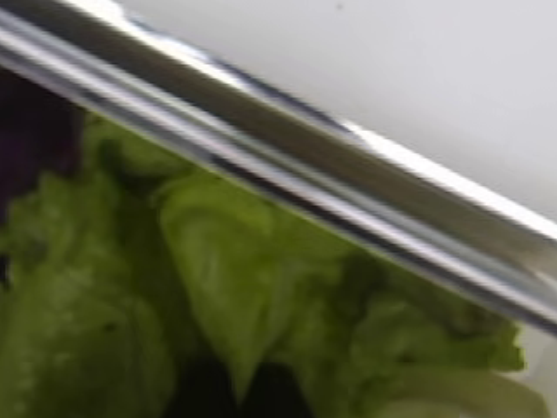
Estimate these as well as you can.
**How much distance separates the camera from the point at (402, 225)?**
Its depth is about 4.4 inches.

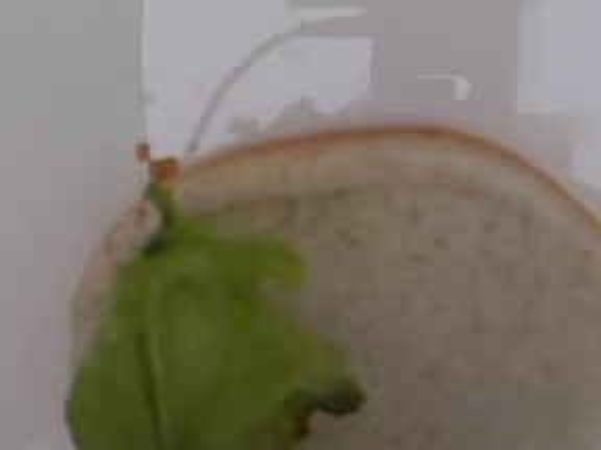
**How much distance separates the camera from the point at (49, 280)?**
Its depth is about 6.7 inches.

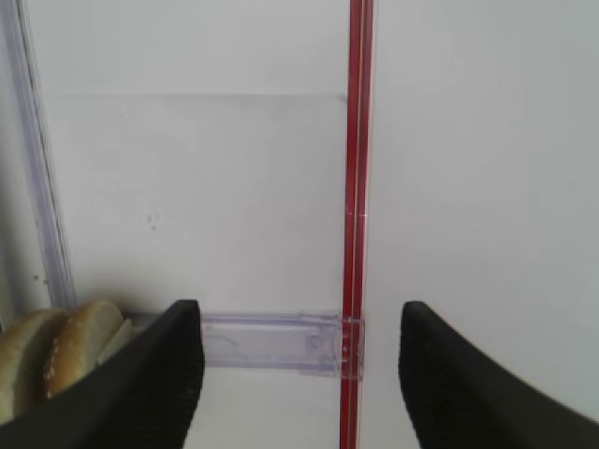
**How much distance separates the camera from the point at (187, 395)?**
Its depth is about 4.2 inches.

